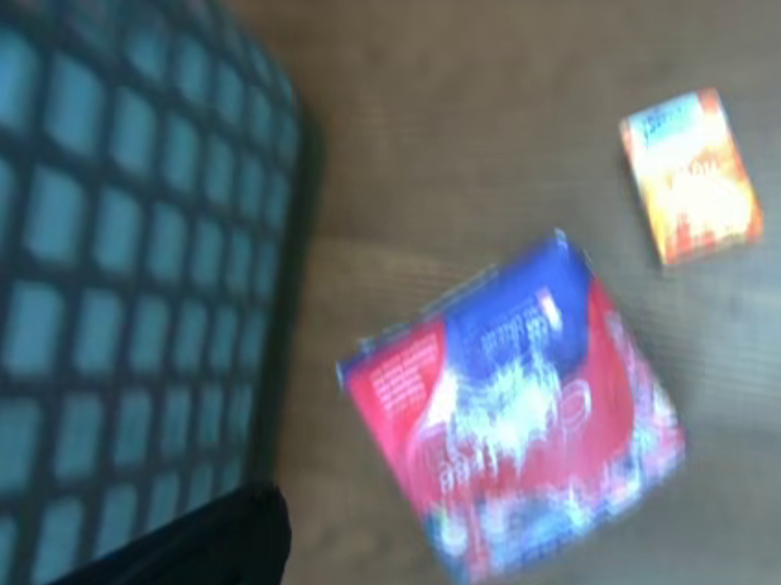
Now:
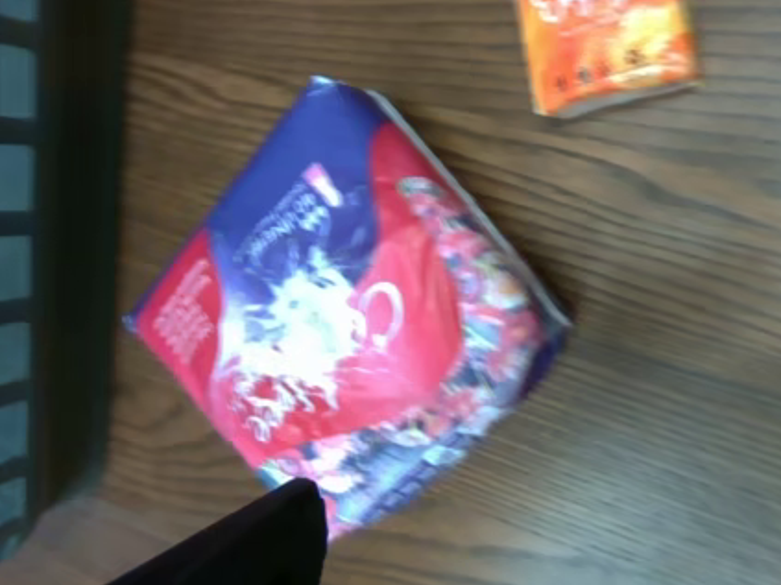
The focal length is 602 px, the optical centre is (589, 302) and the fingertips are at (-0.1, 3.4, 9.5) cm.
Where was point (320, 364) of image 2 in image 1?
[518, 435]
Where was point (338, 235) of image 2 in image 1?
[554, 342]
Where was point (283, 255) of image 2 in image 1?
[507, 346]
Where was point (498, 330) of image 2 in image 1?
[658, 429]
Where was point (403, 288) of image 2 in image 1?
[594, 389]
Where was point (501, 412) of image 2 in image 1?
[642, 489]
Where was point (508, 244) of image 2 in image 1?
[649, 363]
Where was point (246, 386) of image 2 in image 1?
[448, 444]
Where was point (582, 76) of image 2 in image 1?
[693, 236]
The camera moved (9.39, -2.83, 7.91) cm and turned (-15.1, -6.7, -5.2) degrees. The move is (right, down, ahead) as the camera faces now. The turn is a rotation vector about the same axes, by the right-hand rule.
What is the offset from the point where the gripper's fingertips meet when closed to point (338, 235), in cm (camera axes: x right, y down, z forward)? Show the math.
In image 1: (554, 342)
Lens distortion: small
Without the rotation = (554, 342) rotated by (15.1, 6.7, 5.2) degrees = (629, 182)
Parallax in x = 629 - 338 = 291 px
Pixels from centre = 629 - 589 = 40 px
Depth = (focal length × move right - pixels from centre × move ahead) / parallax = (602 × 9.39 - 40 × 7.91) / 291 = (5652.78 - 316.4) / 291 = 5336.38 / 291 = 18.3 cm
Right of the camera = (x - centre x) × depth / focal length = (338 - 589) × 18.3 / 602 = -7.6 cm
Down from the camera = (y - centre y) × depth / focal length = (235 - 302) × 18.3 / 602 = -2.0 cm
From the fingertips = (right, down, depth) - fingertips = (-7.6, -2.0, 18.3) - (-0.1, 3.4, 9.5) = (-7.5, -5.4, 8.8) cm
Between the fingers? no
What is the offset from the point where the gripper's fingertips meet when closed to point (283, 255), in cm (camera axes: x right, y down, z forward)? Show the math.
In image 1: (507, 346)
Lens distortion: small
Without the rotation = (507, 346) rotated by (15.1, 6.7, 5.2) degrees = (581, 182)
Parallax in x = 581 - 283 = 298 px
Pixels from centre = 581 - 589 = -8 px
Depth = (focal length × move right - pixels from centre × move ahead) / parallax = (602 × 9.39 - (-8) × 7.91) / 298 = (5652.78 - (-63.28)) / 298 = 5716.06 / 298 = 19.2 cm
Right of the camera = (x - centre x) × depth / focal length = (283 - 589) × 19.2 / 602 = -9.8 cm
Down from the camera = (y - centre y) × depth / focal length = (255 - 302) × 19.2 / 602 = -1.5 cm
From the fingertips = (right, down, depth) - fingertips = (-9.8, -1.5, 19.2) - (-0.1, 3.4, 9.5) = (-9.7, -4.9, 9.7) cm
Between the fingers? no
